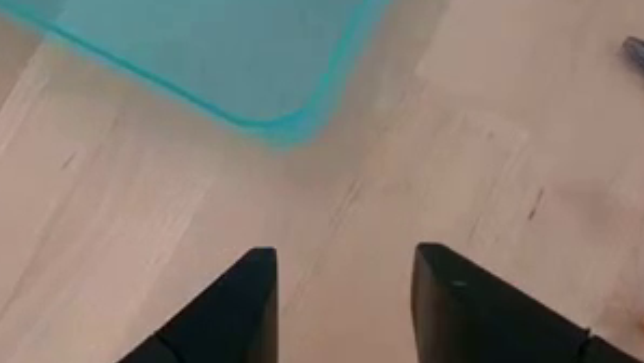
Question: What's the distance from my viewpoint to the surface at (x=372, y=37) (inches)? Digits only.
Answer: 11

Question: What's the distance from my viewpoint to the surface at (x=454, y=72) (inches)? Digits only.
Answer: 10

Question: What's the distance from my viewpoint to the surface at (x=91, y=16) (inches)? Digits only.
Answer: 11

Question: What's the distance from my viewpoint to the surface at (x=139, y=312) (inches)? Digits only.
Answer: 10

Question: What's the distance from my viewpoint to the surface at (x=312, y=128) (inches)? Digits only.
Answer: 10

Question: What's the distance from my viewpoint to the surface at (x=562, y=275) (inches)? Digits only.
Answer: 10

